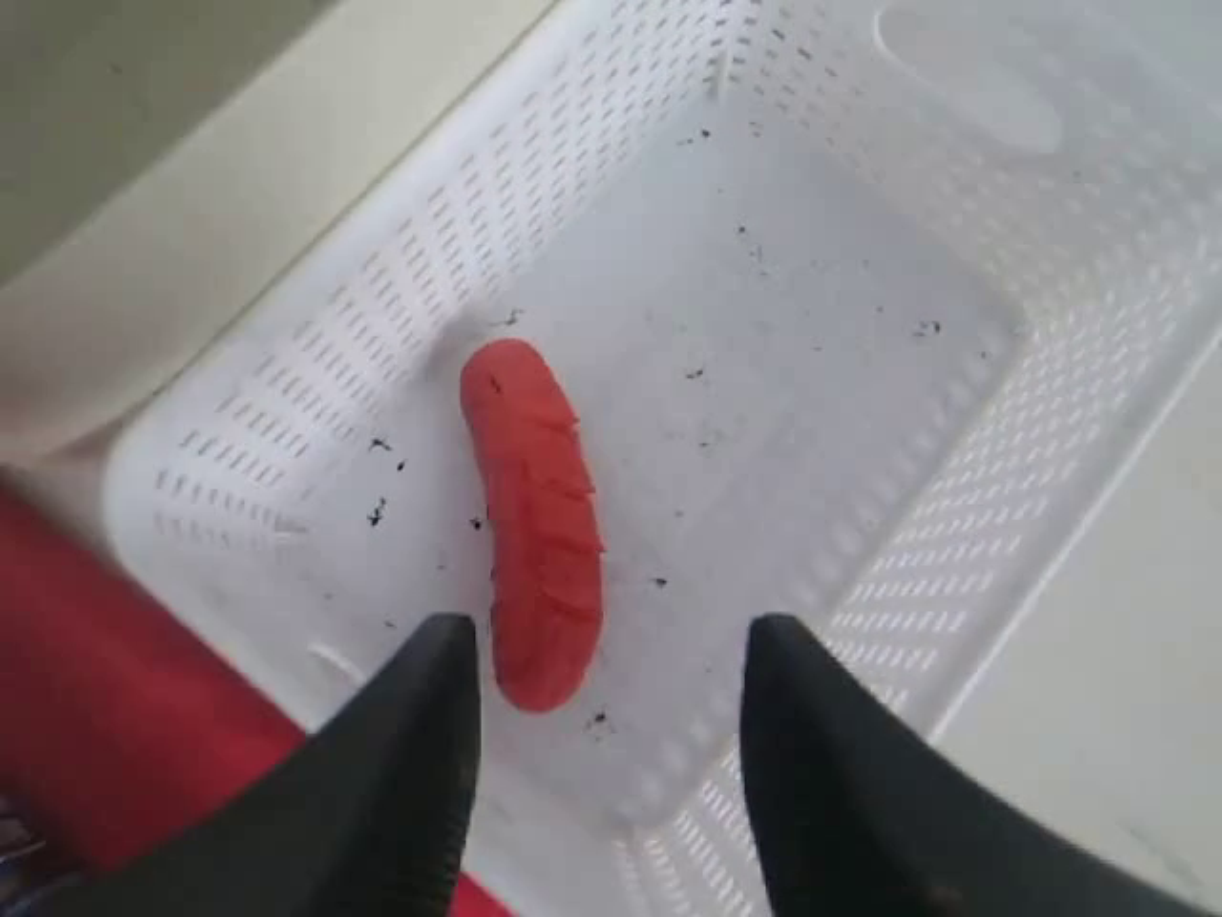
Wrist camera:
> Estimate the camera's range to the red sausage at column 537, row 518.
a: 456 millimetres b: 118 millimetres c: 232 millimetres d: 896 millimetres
c: 232 millimetres
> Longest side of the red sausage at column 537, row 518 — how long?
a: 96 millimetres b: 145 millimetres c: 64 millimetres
a: 96 millimetres
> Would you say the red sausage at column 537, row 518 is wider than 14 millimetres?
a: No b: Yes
b: Yes
